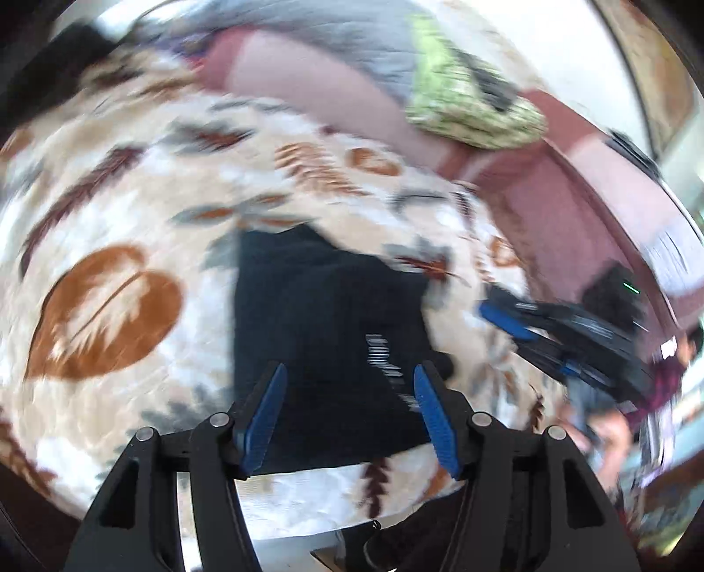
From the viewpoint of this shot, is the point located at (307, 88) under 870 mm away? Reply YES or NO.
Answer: YES
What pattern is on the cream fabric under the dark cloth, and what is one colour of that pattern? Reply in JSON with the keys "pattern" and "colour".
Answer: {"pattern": "leaves", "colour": "brown"}
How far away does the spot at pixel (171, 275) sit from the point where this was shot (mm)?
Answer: 191
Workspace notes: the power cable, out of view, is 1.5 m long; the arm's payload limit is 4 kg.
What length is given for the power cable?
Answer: 1.5 m
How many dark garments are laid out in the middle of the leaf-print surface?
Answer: Just one
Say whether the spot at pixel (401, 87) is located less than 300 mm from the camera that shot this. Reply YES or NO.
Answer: NO
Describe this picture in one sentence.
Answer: A robot gripper with blue-padded fingers is held over a dark piece of clothing lying on a cream surface with a leaf print, with pink cushioned furniture behind it.
